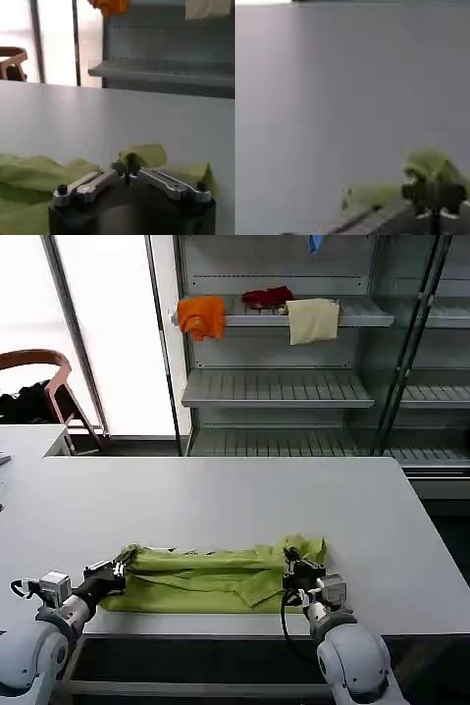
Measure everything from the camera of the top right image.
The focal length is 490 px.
Prompt: Quick one: depth of the spot at (314, 31)?
Response: 50.8 cm

Prompt: Tell me how far into the scene the spot at (313, 200) sits, measured from the camera.
Response: 27.9 cm

Prompt: Would you say the spot at (241, 15) or the spot at (307, 93) is farther from the camera?
Response: The spot at (241, 15)

Prompt: please estimate depth for the spot at (388, 75)
Response: 41.6 cm

Prompt: Find the distance between the spot at (304, 30) and the camera.
Response: 50.8 cm

Prompt: Checking: how far is the spot at (379, 8) from my camera right now?
Response: 57.1 cm

